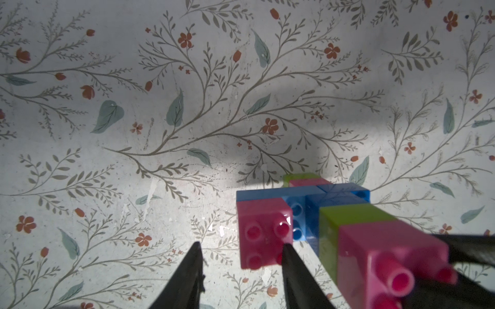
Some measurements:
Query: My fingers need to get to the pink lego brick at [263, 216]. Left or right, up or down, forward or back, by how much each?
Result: right: 0.9 cm, up: 1.7 cm, forward: 0.9 cm
